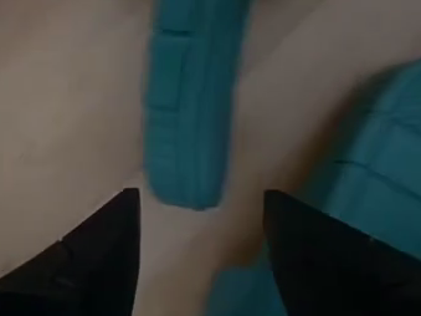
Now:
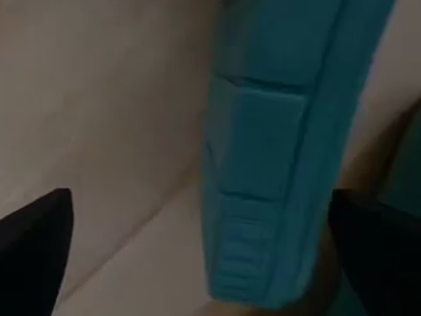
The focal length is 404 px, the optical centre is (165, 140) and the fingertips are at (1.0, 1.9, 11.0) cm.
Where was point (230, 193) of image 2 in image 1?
[154, 107]
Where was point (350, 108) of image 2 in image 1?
[233, 51]
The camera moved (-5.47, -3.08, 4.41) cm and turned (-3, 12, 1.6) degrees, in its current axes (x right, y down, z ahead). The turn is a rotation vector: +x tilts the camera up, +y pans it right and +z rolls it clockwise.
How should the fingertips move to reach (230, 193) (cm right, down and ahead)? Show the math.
Match in image 1: (154, 107)
Lens distortion: small
Without the rotation = (154, 107) rotated by (3, -12, -1.6) degrees = (66, 86)
Parallax in x = 66 - 230 = -164 px
Pixels from centre = 66 - 165 = -99 px
Depth = (focal length × move right - pixels from centre × move ahead) / parallax = (404 × (-5.47) - (-99) × 4.41) / (-164) = (-2209.88 - (-436.59)) / (-164) = -1773.29 / (-164) = 10.8 cm
Right of the camera = (x - centre x) × depth / focal length = (230 - 165) × 10.8 / 404 = 1.7 cm
Down from the camera = (y - centre y) × depth / focal length = (193 - 140) × 10.8 / 404 = 1.4 cm
From the fingertips = (right, down, depth) - fingertips = (1.7, 1.4, 10.8) - (1.0, 1.9, 11.0) = (0.7, -0.5, -0.2) cm
Between the fingers? yes
